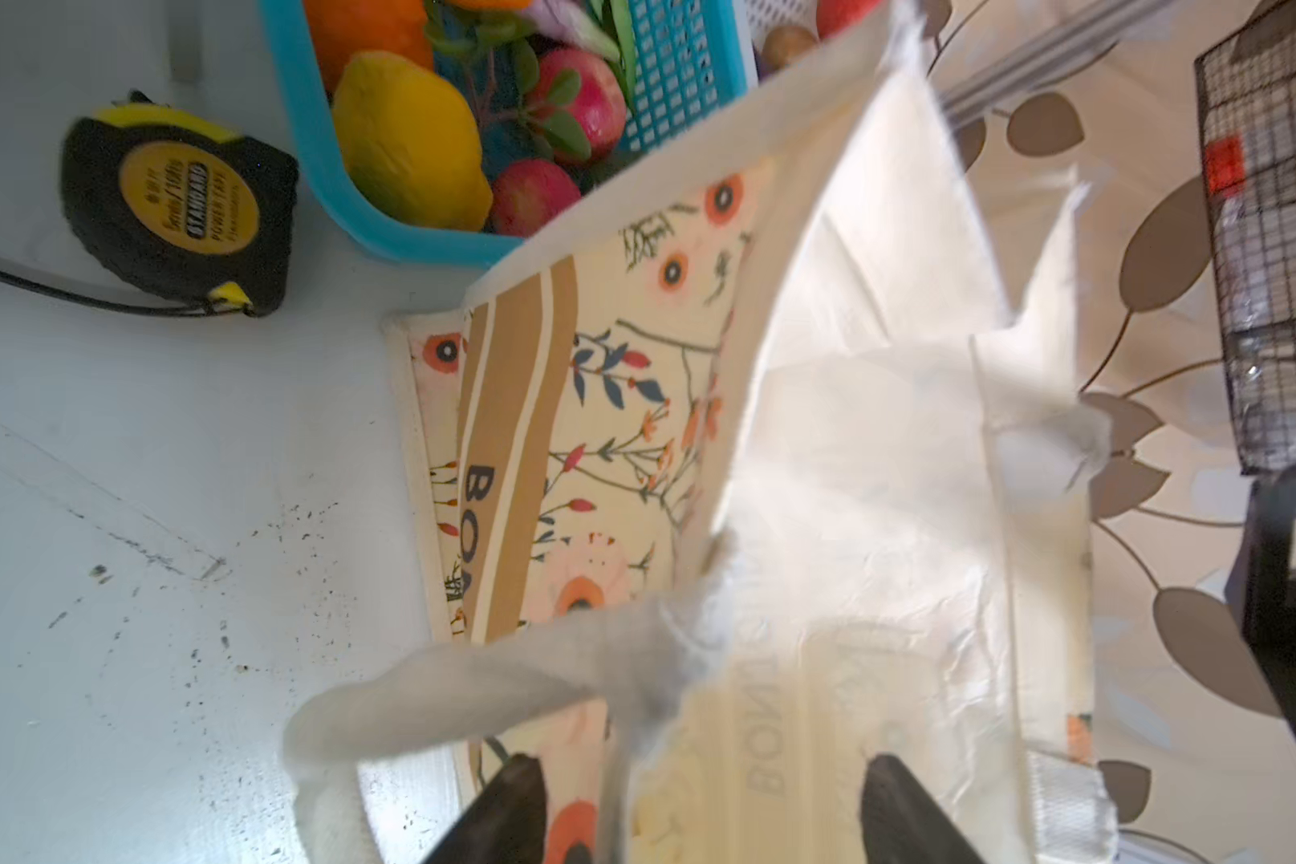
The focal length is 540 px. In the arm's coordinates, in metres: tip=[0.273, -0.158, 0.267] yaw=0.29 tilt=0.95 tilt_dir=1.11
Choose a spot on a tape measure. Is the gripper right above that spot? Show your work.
Tape measure: at (175, 192)
Spot straight below the gripper: (354, 655)
Error right in the picture: about -0.086 m
Error up in the picture: about 0.179 m
Picture right, in the arm's axes = (cos(yaw), sin(yaw)) = (cos(0.29), sin(0.29)) = (0.958, 0.286)
Picture up, in the arm's axes = (-sin(yaw), cos(yaw)) = (-0.286, 0.958)
Move = error right * picture right + error up * picture up = -0.086 * (0.958, 0.286) + 0.179 * (-0.286, 0.958) = (-0.134, 0.147) m
New position = tip + move = (0.273, -0.158) + (-0.134, 0.147) = (0.139, -0.011) m
Distance to move = sqrt((-0.134)^2 + 0.147^2) = 0.199 m
Lined up (within 0.02 m)? 0.199 >= 0.02, so no
